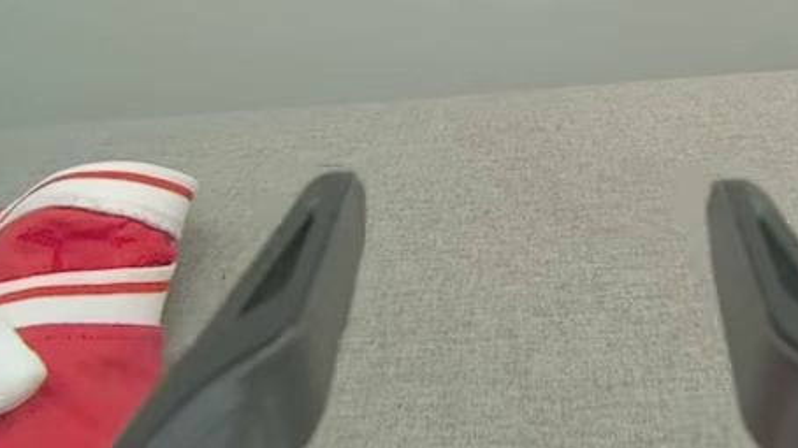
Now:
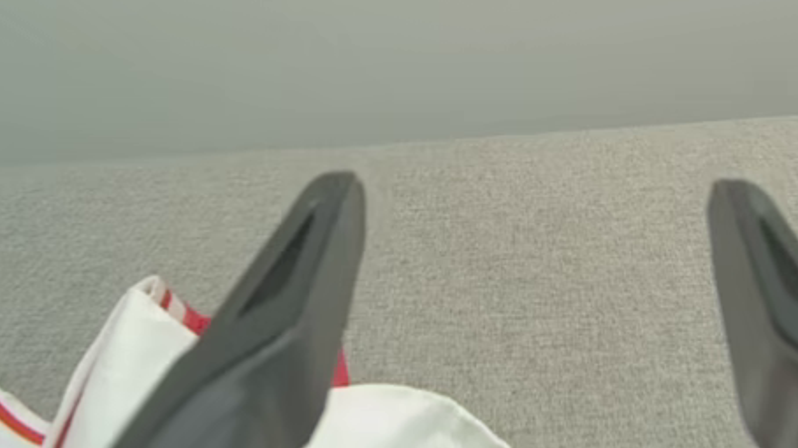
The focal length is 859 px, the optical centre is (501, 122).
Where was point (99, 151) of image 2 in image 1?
[167, 111]
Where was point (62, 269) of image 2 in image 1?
hidden
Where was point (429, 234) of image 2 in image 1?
[509, 184]
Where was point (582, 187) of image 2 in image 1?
[665, 136]
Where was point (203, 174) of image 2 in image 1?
[274, 127]
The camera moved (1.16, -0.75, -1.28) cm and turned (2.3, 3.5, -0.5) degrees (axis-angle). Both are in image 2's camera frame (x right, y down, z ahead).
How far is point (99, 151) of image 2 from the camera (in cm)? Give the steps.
In image 1: (167, 111)
Lens distortion: small
Corrected for the turn = (167, 111) rotated by (-2.3, -3.5, 0.5) degrees = (105, 142)
Disparity in y = 142 - 151 = -9 px, too small to triangulate
Estimated depth ≈ 70.5 cm
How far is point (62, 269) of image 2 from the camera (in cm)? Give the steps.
In image 1: hidden, so can't triangulate
Estimated depth ≈ 34.3 cm
